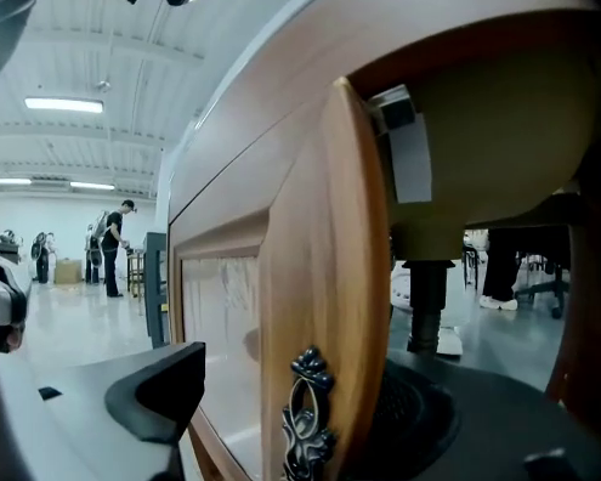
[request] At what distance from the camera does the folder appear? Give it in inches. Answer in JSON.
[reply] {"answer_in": null}
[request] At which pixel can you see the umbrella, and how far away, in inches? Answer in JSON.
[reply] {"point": null, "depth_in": null}
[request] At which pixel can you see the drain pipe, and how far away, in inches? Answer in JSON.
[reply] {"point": [421, 300], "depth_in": 6.9}
